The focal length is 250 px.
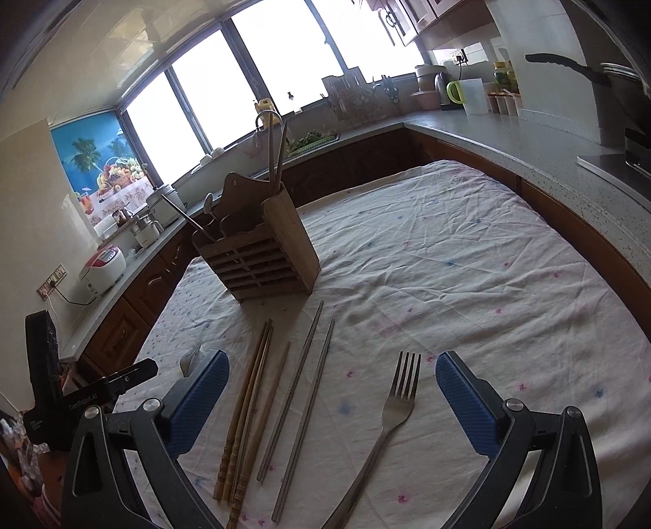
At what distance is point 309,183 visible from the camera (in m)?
1.294

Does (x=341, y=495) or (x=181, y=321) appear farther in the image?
(x=181, y=321)

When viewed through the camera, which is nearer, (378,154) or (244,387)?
(244,387)

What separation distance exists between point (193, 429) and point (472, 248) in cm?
32.5

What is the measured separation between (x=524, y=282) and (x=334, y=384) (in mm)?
223

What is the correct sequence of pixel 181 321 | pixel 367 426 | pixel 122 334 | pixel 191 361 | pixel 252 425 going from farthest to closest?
pixel 122 334 → pixel 181 321 → pixel 191 361 → pixel 252 425 → pixel 367 426

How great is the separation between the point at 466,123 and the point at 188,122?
7.136 ft

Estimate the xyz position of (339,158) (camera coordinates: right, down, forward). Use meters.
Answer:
(0.043, -0.629, 1.197)

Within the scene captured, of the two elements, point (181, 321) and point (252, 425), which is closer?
point (252, 425)

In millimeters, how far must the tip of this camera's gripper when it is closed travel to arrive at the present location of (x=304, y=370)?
135

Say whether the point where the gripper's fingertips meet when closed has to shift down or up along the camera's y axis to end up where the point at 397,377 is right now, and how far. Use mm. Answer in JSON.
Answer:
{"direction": "down", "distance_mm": 49}

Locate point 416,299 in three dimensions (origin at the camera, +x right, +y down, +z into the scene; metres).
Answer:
(0.093, 0.022, 0.261)

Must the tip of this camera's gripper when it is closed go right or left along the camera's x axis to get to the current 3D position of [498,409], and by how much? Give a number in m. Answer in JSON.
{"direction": "right", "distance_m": 0.054}

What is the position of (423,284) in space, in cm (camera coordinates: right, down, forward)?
(10.5, 0.6, 27.3)

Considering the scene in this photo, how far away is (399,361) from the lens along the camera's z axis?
21.3cm

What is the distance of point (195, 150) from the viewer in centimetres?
182.0

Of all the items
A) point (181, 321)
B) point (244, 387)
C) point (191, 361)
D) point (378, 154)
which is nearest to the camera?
point (244, 387)

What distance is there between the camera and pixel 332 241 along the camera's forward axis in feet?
1.422

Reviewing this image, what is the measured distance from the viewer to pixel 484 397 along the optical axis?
69 mm

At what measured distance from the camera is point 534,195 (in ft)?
1.001

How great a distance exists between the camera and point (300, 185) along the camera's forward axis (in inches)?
51.27

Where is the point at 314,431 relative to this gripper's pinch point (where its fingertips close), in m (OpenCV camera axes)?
(-0.015, 0.096, 0.060)

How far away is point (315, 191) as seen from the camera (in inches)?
51.96

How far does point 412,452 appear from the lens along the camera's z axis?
145 millimetres

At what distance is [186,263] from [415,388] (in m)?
1.539

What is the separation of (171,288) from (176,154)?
4.867ft

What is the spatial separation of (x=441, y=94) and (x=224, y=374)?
1.521 meters
